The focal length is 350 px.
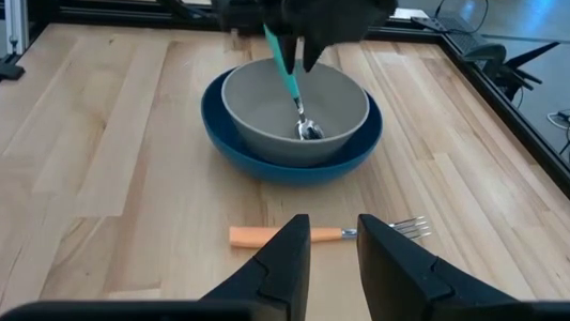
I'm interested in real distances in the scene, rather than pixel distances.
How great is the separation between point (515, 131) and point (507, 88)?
0.64 metres

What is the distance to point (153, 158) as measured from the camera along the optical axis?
40.7cm

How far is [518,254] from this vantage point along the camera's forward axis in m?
0.35

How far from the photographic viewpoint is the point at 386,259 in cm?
7.8

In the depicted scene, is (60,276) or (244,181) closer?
(60,276)

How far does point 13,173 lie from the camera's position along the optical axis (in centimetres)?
37.6

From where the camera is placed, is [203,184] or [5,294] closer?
[5,294]

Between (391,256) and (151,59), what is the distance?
0.57 metres

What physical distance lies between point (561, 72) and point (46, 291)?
11.843ft

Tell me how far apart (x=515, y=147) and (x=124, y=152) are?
0.53m

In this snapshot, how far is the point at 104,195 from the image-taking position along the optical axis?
0.36 metres

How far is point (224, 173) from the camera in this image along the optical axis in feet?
1.31

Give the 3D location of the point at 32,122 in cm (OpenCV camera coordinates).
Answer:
(-30.3, -4.5, 43.4)

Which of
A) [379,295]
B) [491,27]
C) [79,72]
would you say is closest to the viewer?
[379,295]

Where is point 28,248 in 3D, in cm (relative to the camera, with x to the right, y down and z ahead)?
(-22.7, 7.9, 31.7)

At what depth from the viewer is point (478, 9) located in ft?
11.68

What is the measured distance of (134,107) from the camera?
47.1 cm

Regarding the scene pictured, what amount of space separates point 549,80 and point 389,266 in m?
3.34

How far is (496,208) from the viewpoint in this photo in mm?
394

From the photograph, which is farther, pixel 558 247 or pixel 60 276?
pixel 558 247

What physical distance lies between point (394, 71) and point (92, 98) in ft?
1.57

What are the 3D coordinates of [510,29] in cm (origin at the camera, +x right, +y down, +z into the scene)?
(214.6, -124.5, 315.7)

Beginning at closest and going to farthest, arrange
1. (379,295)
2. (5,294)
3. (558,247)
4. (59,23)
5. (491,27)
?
(379,295) → (5,294) → (558,247) → (59,23) → (491,27)
